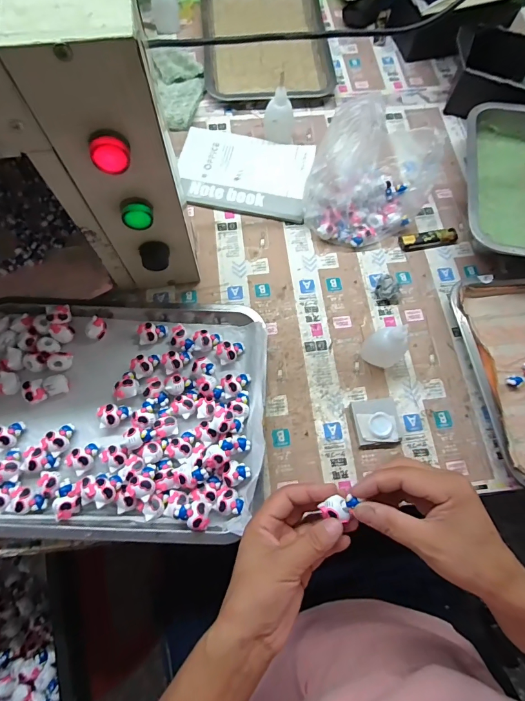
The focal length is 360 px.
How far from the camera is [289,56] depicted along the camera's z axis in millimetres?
613

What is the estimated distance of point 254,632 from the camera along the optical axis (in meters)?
0.26

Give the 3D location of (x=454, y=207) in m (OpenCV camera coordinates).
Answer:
(0.280, -0.208, 0.527)

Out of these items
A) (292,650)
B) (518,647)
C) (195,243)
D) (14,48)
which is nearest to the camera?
(14,48)

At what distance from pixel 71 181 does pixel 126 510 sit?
310 millimetres

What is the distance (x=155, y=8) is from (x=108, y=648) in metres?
1.03

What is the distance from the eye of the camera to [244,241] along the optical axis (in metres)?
0.50

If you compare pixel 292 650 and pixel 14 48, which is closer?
pixel 14 48

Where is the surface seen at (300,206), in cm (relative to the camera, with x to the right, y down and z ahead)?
(5.4, -20.1, 50.6)

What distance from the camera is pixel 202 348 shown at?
0.42 meters

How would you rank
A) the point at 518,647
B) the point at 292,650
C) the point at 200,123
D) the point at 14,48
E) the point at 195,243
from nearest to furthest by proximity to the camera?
the point at 14,48, the point at 518,647, the point at 292,650, the point at 195,243, the point at 200,123

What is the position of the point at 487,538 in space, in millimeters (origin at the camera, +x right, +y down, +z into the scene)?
(163, 136, 262)

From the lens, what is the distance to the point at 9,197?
19.53 inches

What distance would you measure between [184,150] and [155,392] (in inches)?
14.51

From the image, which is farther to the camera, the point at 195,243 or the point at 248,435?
the point at 195,243

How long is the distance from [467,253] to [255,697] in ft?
1.85

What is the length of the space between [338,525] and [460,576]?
3.56 inches

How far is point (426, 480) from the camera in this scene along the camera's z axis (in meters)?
0.28

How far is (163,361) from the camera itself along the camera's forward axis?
0.41m

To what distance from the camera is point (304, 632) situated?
1.212ft

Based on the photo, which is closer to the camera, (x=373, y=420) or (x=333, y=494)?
(x=333, y=494)

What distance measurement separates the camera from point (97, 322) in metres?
0.43

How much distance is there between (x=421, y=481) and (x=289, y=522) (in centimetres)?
12.7
